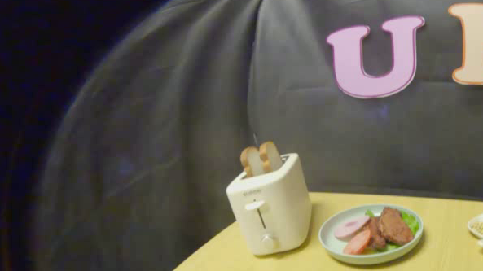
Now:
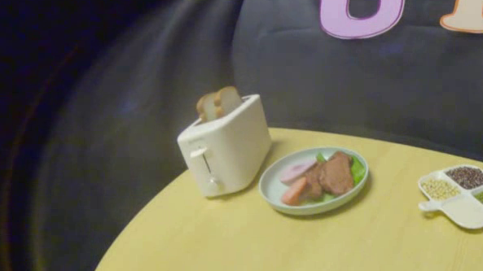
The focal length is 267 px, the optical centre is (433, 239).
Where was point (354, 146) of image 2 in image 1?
[397, 203]
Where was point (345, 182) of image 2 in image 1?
[405, 232]
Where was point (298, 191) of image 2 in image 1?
[365, 242]
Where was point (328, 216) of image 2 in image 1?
[398, 262]
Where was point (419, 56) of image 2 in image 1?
[439, 115]
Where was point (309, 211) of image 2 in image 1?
[379, 260]
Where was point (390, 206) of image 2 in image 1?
[450, 248]
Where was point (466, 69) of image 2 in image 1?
[481, 122]
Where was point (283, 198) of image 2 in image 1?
[349, 250]
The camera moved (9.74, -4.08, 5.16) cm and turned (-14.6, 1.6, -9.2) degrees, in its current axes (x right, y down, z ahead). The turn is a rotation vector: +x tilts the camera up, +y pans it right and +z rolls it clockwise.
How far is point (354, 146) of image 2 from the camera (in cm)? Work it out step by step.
Match in image 1: (397, 203)
Lens distortion: too large to triangulate
Depth ≈ 58.8 cm
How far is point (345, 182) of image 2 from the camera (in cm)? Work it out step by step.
Match in image 1: (405, 232)
Lens distortion: too large to triangulate
Depth ≈ 44.0 cm
